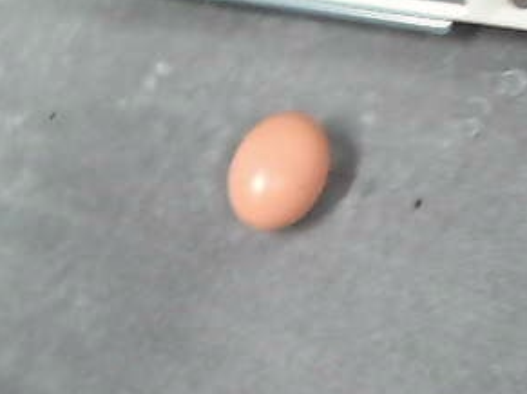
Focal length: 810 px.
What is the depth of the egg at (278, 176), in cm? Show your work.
Physical size ≈ 5.3 cm
Endpoints: (278, 114), (278, 228)
Size in pixels = 228 − 114 = 114 px
Distance from the camera = focal length × physical size ÷ size in pixels = 810 × 5.3 ÷ 114 = 37.7 cm
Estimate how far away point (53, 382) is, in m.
0.387
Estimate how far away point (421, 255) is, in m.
0.362
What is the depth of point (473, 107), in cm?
38.7
